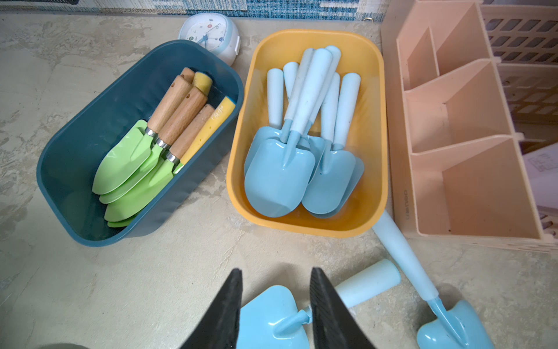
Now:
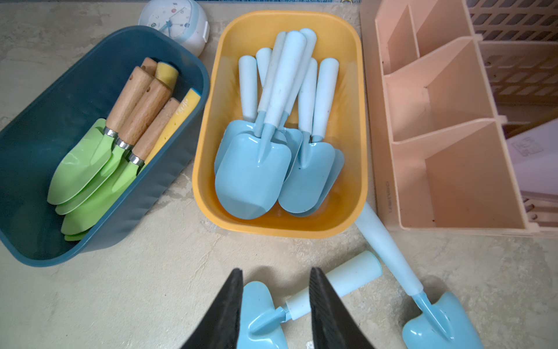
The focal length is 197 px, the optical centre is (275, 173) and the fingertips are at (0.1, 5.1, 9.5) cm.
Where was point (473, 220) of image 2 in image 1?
[489, 231]
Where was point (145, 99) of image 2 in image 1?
[184, 105]
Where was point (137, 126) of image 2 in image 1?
[176, 128]
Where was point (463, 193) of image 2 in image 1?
[480, 204]
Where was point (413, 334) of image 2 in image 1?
[427, 339]
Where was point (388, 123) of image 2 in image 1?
[407, 135]
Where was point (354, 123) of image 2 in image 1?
[374, 134]
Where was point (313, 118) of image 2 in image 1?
[334, 128]
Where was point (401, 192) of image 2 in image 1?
[419, 200]
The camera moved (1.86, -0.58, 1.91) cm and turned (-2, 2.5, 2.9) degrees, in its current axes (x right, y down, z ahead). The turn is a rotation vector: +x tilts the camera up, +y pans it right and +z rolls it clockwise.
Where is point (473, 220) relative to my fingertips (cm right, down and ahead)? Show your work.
Match in image 1: (489, 231)
Lens distortion: small
Without the rotation = (489, 231) rotated by (2, -2.5, -2.9) degrees = (472, 211)
Disparity in y = 211 − 220 = -9 px, too small to triangulate
Depth by eye ≈ 17.9 cm
Right of the camera ≈ 18.1 cm
Down from the camera ≈ 4.1 cm
Offset = (right, down, depth) − fingertips = (18.1, 4.1, 17.9) − (0.1, 5.1, 9.5) = (18.0, -1.0, 8.4) cm
Is that point where the fingertips would close? no
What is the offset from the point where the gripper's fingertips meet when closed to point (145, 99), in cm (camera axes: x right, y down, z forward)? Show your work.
Match in image 1: (184, 105)
Lens distortion: small
Without the rotation = (184, 105) rotated by (2, -2.5, -2.9) degrees = (168, 101)
Disparity in x = 168 − 145 = 23 px
Pixels from centre = 168 − 275 = -107 px
Depth = (focal length × move right − pixels from centre × move ahead) ÷ disparity = (197 × 1.86 − (-107) × 1.91) ÷ 23 = (366.42 − (-204.37)) ÷ 23 = 570.79 ÷ 23 = 24.8 cm
Right of the camera ≈ -16.5 cm
Down from the camera ≈ -8.6 cm
Offset = (right, down, depth) − fingertips = (-16.5, -8.6, 24.8) − (0.1, 5.1, 9.5) = (-16.6, -13.7, 15.3) cm
Is that point where the fingertips would close? no
